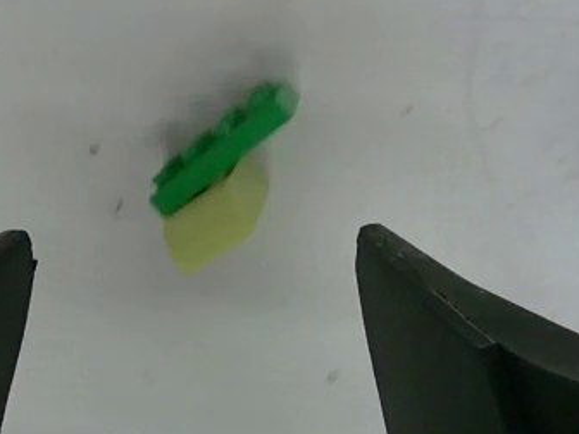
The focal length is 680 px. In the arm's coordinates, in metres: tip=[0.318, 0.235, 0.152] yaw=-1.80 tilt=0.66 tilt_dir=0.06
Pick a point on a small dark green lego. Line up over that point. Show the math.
Small dark green lego: at (269, 109)
Going straight down, the gripper lands at: (263, 141)
Offset right in the picture ≈ 0.002 m
Offset up in the picture ≈ 0.012 m
Picture right, in the arm's axes = (cos(yaw), sin(yaw)) = (cos(-1.80), sin(-1.80)) = (-0.227, -0.974)
Picture up, in the arm's axes = (-sin(yaw), cos(yaw)) = (0.974, -0.227)
Move = offset right × picture right + offset up × picture up = 0.002 × (-0.227, -0.974) + 0.012 × (0.974, -0.227) = (0.011, -0.005) m
Goal = tip + move = (0.318, 0.235) + (0.011, -0.005) = (0.329, 0.230) m
Length of the move = √(0.011² + (-0.005)²) = 0.012 m
Lined up already (within 0.02 m)? 0.012 < 0.02, so yes
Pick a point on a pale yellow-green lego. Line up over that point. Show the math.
Pale yellow-green lego: at (219, 217)
Going straight down, the gripper lands at: (263, 141)
Offset right in the picture ≈ -0.014 m
Offset up in the picture ≈ -0.026 m
Picture right, in the arm's axes = (cos(yaw), sin(yaw)) = (cos(-1.80), sin(-1.80)) = (-0.227, -0.974)
Picture up, in the arm's axes = (-sin(yaw), cos(yaw)) = (0.974, -0.227)
Move = offset right × picture right + offset up × picture up = -0.014 × (-0.227, -0.974) + (-0.026) × (0.974, -0.227) = (-0.022, 0.020) m
Goal = tip + move = (0.318, 0.235) + (-0.022, 0.020) = (0.296, 0.255) m
Length of the move = √((-0.022)² + 0.020²) = 0.030 m
Lined up already (within 0.02 m)? 0.030 ≥ 0.02, so no
